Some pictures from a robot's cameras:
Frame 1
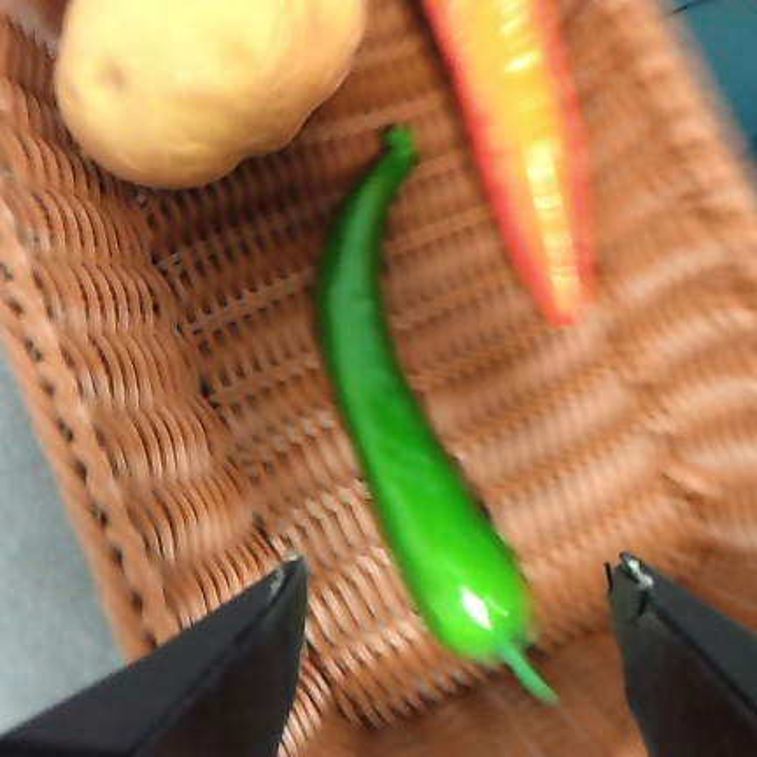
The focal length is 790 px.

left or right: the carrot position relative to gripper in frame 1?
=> right
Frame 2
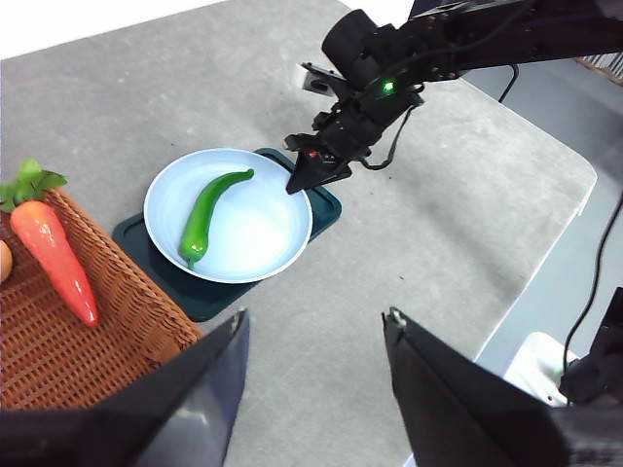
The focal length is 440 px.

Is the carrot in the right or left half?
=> left
